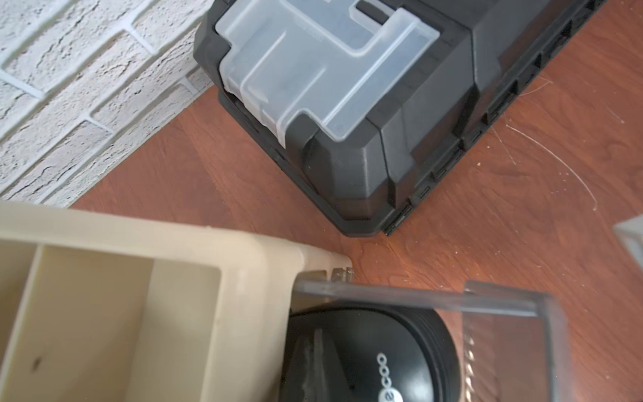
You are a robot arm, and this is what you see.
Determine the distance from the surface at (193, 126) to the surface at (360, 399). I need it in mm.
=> 409 millimeters.
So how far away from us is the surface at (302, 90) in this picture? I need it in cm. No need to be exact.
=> 16 centimeters.
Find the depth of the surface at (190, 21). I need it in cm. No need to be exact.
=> 34 centimeters.
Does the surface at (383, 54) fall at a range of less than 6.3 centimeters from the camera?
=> No.
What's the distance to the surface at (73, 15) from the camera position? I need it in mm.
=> 272 millimeters.
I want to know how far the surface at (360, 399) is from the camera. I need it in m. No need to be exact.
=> 0.11 meters.
